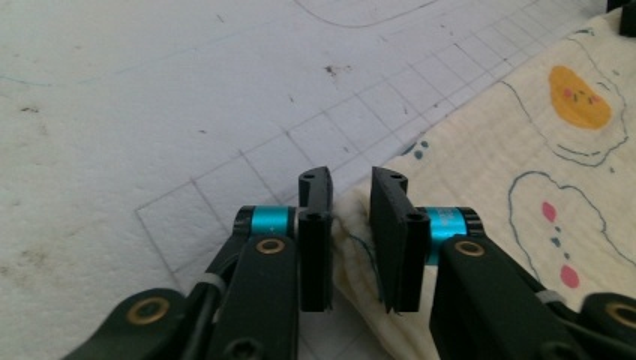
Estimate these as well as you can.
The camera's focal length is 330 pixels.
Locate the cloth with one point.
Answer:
(509,150)
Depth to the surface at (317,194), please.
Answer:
8.2 centimetres
